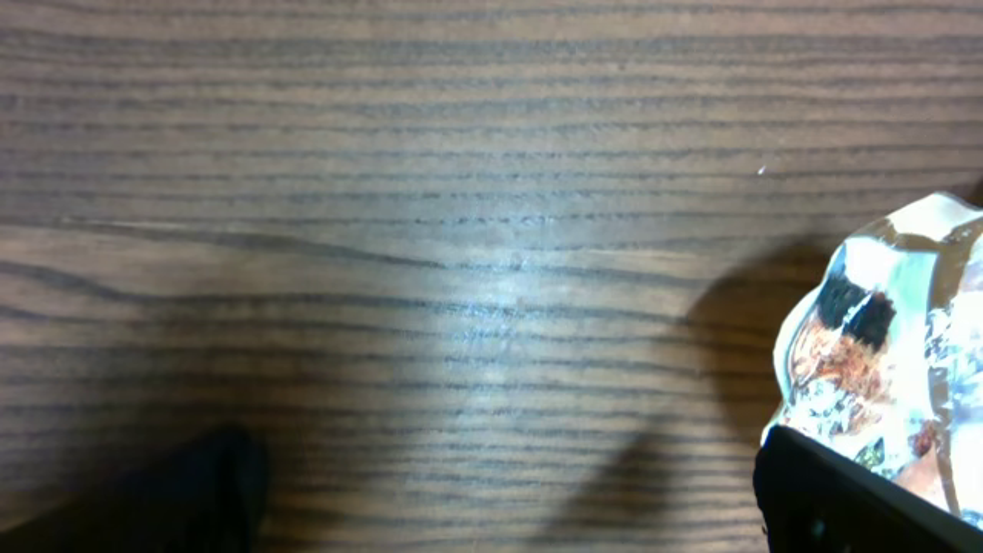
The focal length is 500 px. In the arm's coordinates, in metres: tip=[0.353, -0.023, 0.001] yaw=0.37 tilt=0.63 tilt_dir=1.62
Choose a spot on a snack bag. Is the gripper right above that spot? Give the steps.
Snack bag: at (879, 346)
Spot straight below the gripper: (473, 440)
Offset right in the picture ≈ 0.088 m
Offset up in the picture ≈ 0.022 m
Picture right, in the arm's axes = (cos(yaw), sin(yaw)) = (cos(0.37), sin(0.37)) = (0.932, 0.362)
Picture up, in the arm's axes = (-sin(yaw), cos(yaw)) = (-0.362, 0.932)
Move = offset right * picture right + offset up * picture up = 0.088 * (0.932, 0.362) + 0.022 * (-0.362, 0.932) = (0.074, 0.052) m
Target = tip + move = (0.353, -0.023) + (0.074, 0.052) = (0.427, 0.029) m
Length of the move = sqrt(0.074^2 + 0.052^2) = 0.090 m
Lined up (within 0.02 m)? 0.090 >= 0.02, so no
